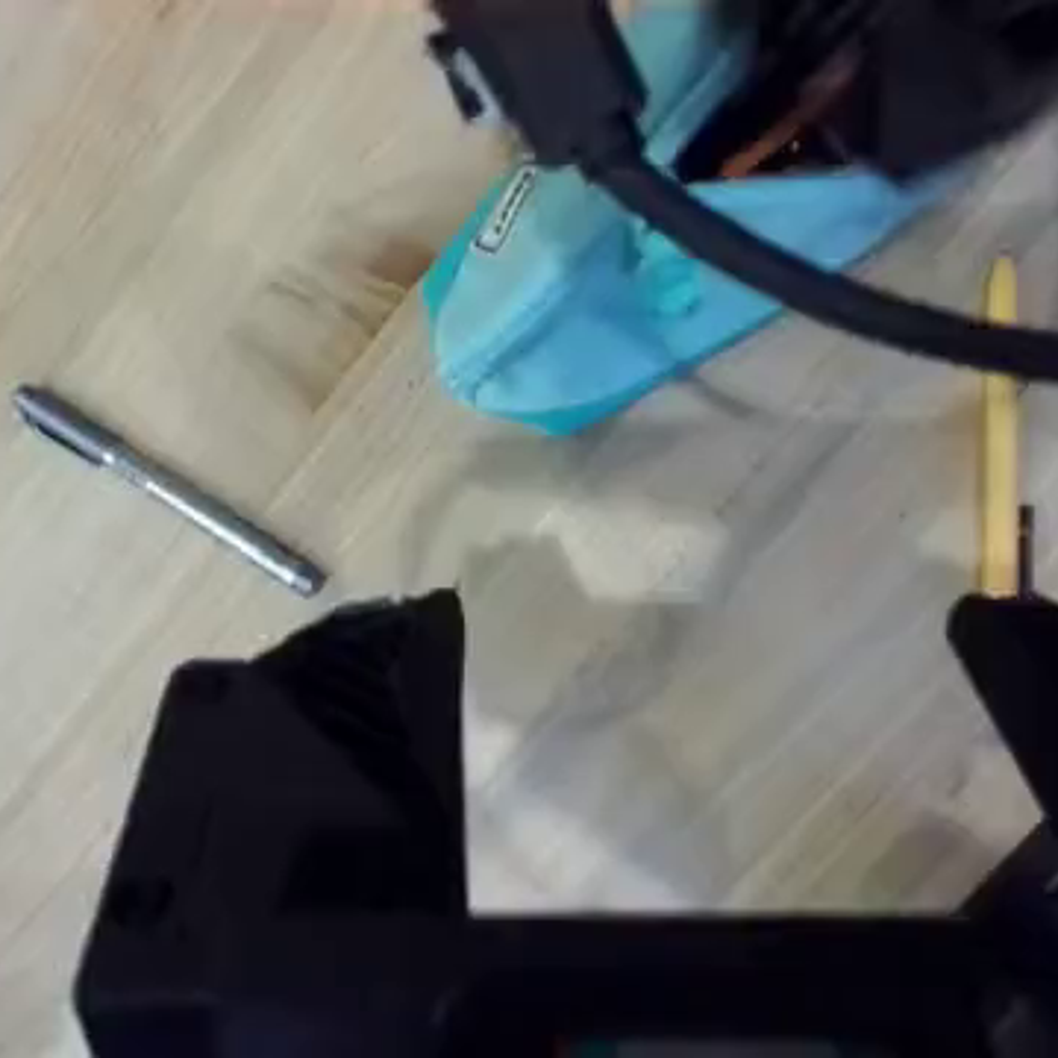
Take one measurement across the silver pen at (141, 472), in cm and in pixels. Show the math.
Real size ≈ 14.3 cm
Endpoints: (15, 393), (321, 585)
Size in pixels = √((321 - 15)² + (585 - 393)²) = 361 px
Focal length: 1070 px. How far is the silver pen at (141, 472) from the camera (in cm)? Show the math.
Depth = focal length × real size / size in pixels = 1070 × 14.3 / 361 = 42.4 cm
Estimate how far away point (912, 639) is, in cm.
36.9
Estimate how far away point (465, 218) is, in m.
0.39
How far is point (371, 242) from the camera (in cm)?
40.0
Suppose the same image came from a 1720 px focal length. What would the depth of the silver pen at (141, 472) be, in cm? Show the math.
Depth = focal length × real size / size in pixels = 1720 × 14.3 / 361 = 68.1 cm
